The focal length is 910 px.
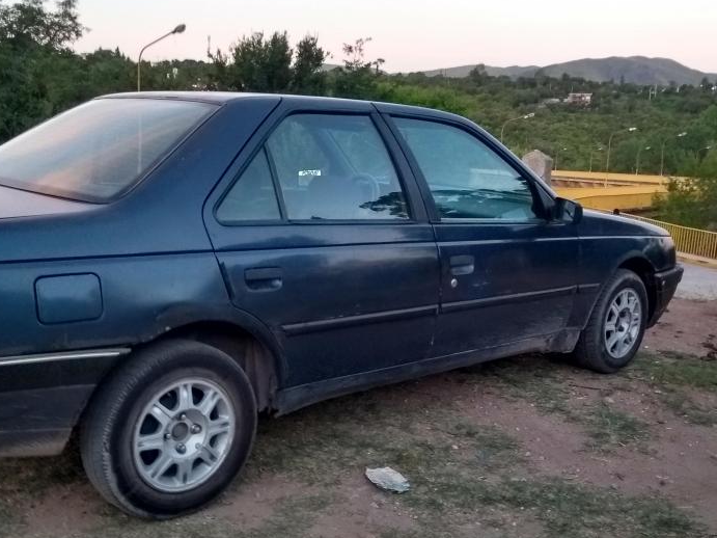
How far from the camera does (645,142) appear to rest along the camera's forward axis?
7560 centimetres

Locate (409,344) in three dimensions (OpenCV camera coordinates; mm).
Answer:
(242, 359, 4356)

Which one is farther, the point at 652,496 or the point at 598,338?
the point at 598,338

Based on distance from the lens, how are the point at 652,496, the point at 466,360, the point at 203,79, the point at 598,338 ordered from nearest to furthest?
1. the point at 652,496
2. the point at 466,360
3. the point at 598,338
4. the point at 203,79

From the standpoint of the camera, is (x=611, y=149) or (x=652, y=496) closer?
(x=652, y=496)

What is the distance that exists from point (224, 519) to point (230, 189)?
1287 millimetres

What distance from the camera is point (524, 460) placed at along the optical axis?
4285 millimetres

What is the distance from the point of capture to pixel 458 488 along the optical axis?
12.8 feet

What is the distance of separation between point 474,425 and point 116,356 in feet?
7.03

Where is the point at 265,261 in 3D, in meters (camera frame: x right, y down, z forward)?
(-0.37, -0.03, 3.66)

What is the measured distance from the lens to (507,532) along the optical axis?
3.52 metres

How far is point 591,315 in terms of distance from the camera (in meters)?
5.58

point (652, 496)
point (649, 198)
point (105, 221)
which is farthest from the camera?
point (649, 198)

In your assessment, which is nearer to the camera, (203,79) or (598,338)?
(598,338)

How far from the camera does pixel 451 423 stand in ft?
15.4

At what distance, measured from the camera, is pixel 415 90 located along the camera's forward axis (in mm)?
44728

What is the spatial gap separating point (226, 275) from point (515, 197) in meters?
2.06

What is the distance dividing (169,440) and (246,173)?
1099mm

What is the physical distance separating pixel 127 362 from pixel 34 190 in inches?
33.9

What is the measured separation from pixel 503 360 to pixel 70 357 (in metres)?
3.47

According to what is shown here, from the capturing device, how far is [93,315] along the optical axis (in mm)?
3138

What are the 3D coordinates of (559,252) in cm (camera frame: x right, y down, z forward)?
(113, -9, 516)

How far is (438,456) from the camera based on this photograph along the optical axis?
4247 millimetres
